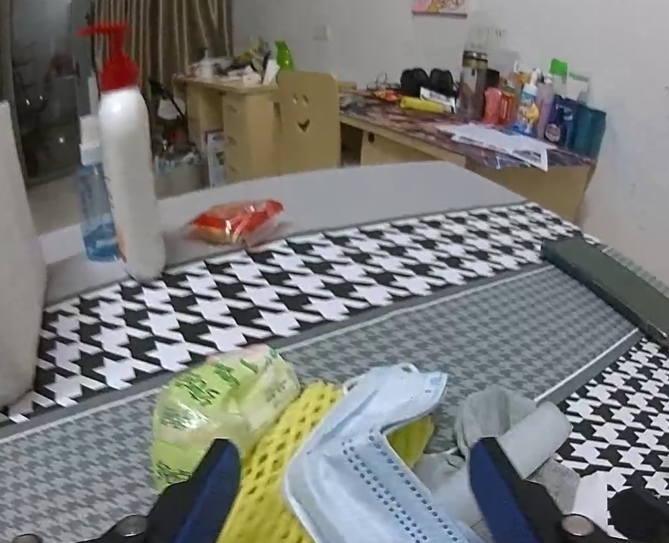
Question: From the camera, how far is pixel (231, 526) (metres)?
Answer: 0.123

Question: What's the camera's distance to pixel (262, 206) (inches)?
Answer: 13.7

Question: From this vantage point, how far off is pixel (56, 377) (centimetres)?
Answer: 20.4

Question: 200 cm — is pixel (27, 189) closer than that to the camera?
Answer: no

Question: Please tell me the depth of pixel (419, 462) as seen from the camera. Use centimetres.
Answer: 16.8

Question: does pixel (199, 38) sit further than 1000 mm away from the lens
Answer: yes

